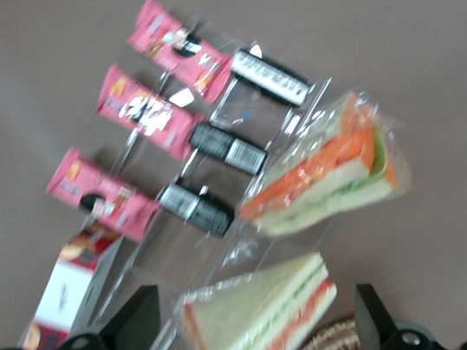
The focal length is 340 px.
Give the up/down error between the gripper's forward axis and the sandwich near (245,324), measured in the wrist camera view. 7.3 cm down in the wrist view.
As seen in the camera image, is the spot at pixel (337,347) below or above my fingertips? In the camera image, the spot at pixel (337,347) is below the fingertips.
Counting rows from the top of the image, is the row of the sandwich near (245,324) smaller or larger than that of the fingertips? The row number is larger for the sandwich near (245,324).
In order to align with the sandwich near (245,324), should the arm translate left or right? My answer: left.
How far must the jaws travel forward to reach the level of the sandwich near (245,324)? Still 8.8 cm.
